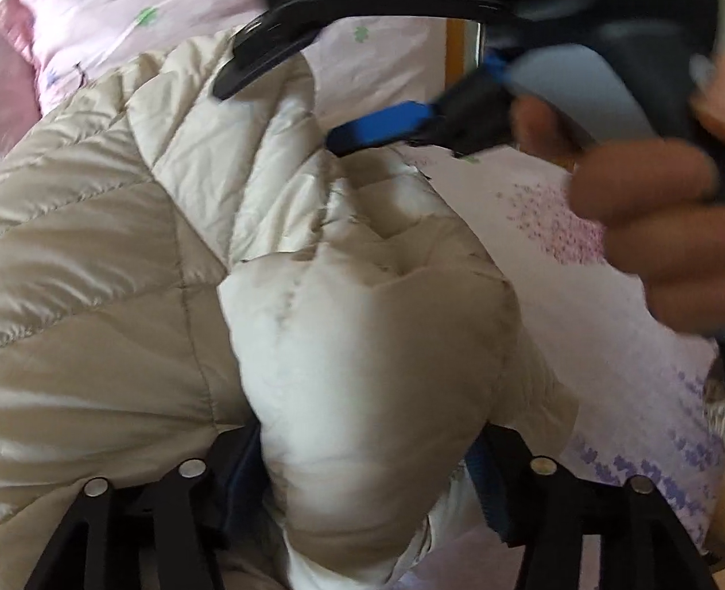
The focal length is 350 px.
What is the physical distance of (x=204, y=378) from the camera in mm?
98

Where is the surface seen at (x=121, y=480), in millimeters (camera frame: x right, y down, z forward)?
(-65, 48, 69)

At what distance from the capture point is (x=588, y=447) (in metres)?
0.143

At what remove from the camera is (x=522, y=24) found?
0.257ft

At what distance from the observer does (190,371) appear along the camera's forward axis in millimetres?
97

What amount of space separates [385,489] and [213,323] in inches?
3.02

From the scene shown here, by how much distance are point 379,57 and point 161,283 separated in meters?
0.406

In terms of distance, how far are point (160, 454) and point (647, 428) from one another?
23.3 cm

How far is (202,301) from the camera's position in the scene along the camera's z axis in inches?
4.47

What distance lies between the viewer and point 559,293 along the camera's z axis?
0.789 ft

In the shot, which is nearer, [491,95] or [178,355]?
[178,355]

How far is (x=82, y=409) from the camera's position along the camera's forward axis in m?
0.072

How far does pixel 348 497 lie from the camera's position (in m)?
0.066

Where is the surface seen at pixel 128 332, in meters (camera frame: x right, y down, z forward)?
(-0.073, 0.011, 0.093)

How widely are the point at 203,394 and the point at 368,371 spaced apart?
5.8cm

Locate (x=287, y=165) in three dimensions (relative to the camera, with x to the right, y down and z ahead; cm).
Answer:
(-2.8, -4.8, 12.3)

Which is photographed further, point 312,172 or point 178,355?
point 312,172

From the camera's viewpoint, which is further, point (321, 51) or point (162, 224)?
point (321, 51)

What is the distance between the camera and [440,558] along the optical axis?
11.0 cm

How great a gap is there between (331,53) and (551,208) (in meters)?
0.303

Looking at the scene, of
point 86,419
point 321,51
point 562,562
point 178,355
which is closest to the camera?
point 562,562

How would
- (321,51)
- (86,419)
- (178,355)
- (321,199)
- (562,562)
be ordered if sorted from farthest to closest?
1. (321,51)
2. (321,199)
3. (178,355)
4. (86,419)
5. (562,562)

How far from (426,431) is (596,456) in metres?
0.137
